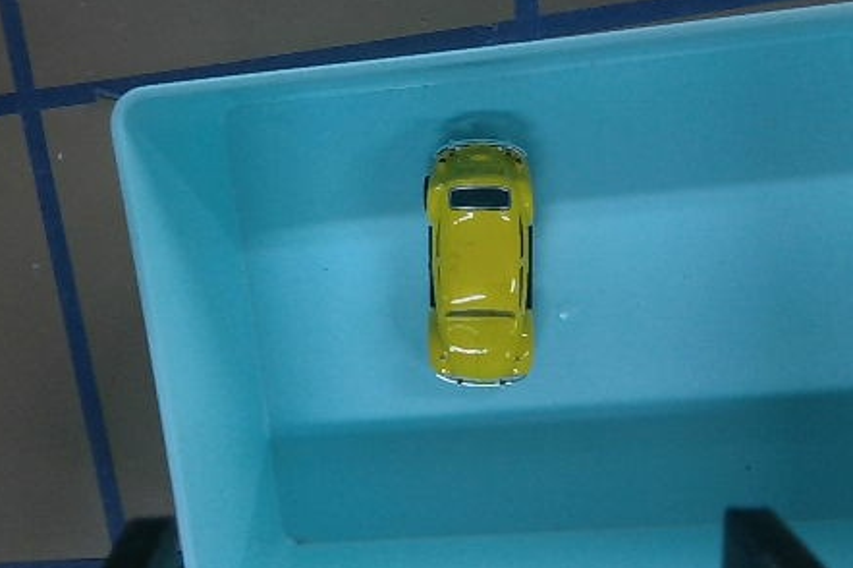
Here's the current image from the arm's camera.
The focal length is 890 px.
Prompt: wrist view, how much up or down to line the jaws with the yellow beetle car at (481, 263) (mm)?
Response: Up 15 millimeters.

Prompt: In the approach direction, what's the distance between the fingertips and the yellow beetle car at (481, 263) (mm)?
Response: 220 millimeters.

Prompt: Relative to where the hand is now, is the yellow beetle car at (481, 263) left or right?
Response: Right.

